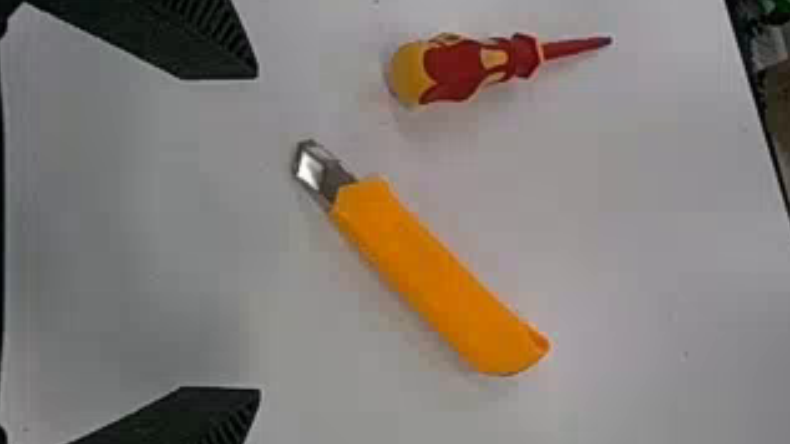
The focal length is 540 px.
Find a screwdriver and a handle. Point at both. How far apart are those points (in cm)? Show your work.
Screwdriver: pixel (447, 66), depth ≈ 24.9 cm
Handle: pixel (497, 342), depth ≈ 25.1 cm
Offset across the image ≈ 13.0 cm
Depth offset = 25.1 - 24.9 = 0.2 cm
Total distance = sqrt(offset across the image^2 + depth offset^2) = sqrt(13.0^2 + 0.2^2) = 13.0 cm
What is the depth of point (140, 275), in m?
0.19
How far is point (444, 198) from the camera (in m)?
0.28
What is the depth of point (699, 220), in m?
0.42
